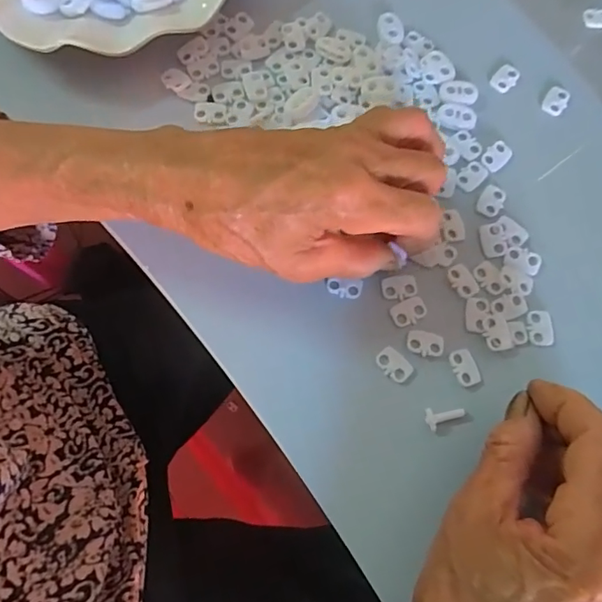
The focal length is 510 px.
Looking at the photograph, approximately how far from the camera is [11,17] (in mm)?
282

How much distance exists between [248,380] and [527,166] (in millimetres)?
194

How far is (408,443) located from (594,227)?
154 millimetres

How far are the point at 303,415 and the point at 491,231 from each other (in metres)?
0.14

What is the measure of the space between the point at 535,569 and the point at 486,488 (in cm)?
3.5

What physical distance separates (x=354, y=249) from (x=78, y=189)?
126 mm

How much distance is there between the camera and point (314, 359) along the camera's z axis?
0.26 metres

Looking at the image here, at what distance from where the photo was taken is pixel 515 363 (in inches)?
10.10

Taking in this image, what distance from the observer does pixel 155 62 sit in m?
0.30

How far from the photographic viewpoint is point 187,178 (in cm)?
21.1

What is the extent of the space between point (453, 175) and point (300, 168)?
0.12m

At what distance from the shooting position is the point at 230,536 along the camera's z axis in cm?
43.5

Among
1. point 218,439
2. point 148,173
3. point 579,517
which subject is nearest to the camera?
point 579,517

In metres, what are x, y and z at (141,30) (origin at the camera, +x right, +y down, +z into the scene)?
(-0.087, -0.147, 0.279)

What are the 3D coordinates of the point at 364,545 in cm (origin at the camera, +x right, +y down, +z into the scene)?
(2.9, 11.2, 23.6)

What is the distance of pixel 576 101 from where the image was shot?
0.980 ft

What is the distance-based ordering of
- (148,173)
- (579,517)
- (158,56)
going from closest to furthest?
(579,517), (148,173), (158,56)

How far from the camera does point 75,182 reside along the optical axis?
0.22 meters

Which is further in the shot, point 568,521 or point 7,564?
point 7,564

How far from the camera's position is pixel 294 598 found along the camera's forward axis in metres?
0.40

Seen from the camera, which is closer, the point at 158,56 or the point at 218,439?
the point at 158,56

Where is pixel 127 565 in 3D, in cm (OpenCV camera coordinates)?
(-11.1, 17.0, 32.8)

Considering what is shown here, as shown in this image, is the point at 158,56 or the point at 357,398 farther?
the point at 158,56
